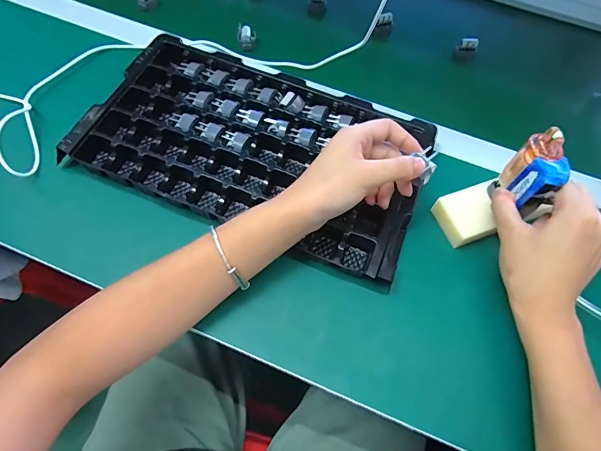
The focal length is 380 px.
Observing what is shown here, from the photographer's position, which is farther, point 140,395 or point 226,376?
point 226,376

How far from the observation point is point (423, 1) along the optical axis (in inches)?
21.64

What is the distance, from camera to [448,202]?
393 mm

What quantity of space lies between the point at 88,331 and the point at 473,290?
343 mm

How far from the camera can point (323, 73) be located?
587 millimetres

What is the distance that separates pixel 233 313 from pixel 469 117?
0.515 m

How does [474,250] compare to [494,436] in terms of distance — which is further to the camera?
[474,250]

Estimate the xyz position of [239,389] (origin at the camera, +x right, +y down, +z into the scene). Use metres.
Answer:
(-0.088, 0.236, 0.546)

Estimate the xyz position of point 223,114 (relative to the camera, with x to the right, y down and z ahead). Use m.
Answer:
(-0.089, -0.127, 0.434)

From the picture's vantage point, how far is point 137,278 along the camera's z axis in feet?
1.013

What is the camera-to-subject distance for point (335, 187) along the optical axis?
1.011 ft

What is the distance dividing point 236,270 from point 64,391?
5.96 inches

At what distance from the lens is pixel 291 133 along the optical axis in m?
0.429

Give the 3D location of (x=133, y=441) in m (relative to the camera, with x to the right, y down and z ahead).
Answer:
(-0.191, 0.247, 0.434)

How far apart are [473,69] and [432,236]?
338mm

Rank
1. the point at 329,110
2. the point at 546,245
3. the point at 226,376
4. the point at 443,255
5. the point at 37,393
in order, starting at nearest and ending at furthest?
the point at 37,393, the point at 546,245, the point at 443,255, the point at 329,110, the point at 226,376

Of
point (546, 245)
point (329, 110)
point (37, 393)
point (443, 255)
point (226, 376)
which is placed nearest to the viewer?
point (37, 393)

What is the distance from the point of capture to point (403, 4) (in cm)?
55.1

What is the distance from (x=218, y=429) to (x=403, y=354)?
263mm

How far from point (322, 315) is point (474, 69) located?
1.541ft

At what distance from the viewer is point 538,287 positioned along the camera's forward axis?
1.031ft

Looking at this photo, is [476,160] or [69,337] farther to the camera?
[476,160]

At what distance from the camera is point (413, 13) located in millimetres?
558
